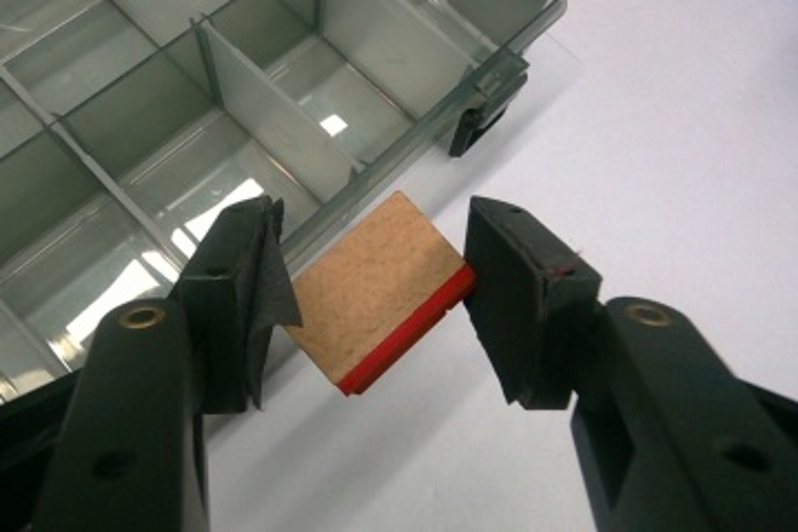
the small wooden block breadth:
0.022 meters.
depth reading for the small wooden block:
0.087 meters.
